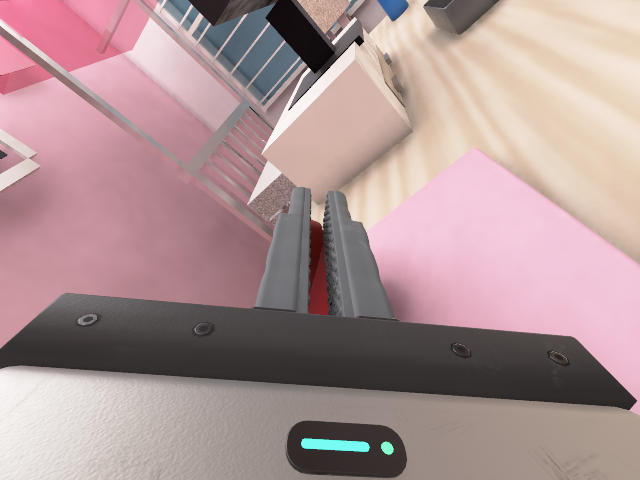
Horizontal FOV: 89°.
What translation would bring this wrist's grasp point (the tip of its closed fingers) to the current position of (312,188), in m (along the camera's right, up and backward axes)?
(-0.010, 0.059, -0.298)

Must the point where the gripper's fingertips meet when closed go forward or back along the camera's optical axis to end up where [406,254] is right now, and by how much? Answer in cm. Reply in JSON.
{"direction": "forward", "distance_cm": 4.1}

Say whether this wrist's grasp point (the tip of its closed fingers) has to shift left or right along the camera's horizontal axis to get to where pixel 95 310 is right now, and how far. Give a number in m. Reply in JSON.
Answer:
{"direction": "left", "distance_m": 0.048}

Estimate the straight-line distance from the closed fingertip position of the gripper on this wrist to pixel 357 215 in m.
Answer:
0.204

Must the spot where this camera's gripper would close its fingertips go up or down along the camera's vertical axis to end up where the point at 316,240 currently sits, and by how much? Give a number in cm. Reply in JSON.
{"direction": "down", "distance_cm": 2.1}

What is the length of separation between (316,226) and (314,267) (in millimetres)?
34

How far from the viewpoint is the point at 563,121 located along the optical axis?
9.89 inches

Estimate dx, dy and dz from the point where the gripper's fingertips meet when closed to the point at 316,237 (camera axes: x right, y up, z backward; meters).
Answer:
(0.000, -0.020, 0.015)

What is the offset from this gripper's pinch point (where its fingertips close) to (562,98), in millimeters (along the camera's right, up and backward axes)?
(202, 96, -60)

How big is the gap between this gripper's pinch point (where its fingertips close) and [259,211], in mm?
1107

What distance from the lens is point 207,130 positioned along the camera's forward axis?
2.639 m

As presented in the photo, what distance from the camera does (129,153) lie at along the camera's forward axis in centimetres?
193.6

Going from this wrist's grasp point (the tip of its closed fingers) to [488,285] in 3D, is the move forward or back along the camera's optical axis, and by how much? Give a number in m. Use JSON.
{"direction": "back", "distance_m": 0.026}

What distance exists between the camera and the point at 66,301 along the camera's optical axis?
7.3 cm

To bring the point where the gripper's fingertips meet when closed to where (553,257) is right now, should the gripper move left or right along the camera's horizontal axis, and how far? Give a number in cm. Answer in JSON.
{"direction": "right", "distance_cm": 12.0}

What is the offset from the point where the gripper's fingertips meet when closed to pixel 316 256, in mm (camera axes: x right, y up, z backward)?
(0, -30, 24)

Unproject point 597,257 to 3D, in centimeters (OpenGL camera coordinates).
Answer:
(12.8, -0.8, -14.9)

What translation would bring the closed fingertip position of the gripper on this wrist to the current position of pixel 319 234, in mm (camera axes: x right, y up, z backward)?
(2, -18, 11)
